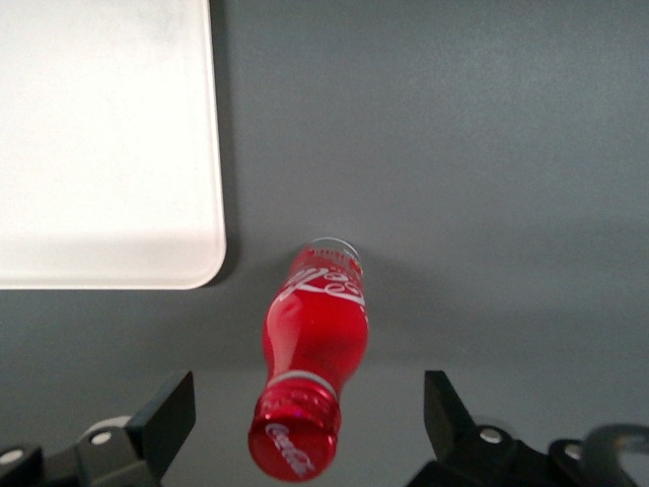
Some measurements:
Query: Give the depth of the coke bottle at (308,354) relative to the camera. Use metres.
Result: 0.143 m
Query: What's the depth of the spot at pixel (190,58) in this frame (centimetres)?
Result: 26.9 cm
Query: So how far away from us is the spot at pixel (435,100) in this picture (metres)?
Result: 0.271 m
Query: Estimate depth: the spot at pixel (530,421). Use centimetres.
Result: 32.1 cm
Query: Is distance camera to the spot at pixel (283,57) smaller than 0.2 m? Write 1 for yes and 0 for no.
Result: 0
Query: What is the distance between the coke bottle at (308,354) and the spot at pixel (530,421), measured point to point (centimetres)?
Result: 27.1 cm
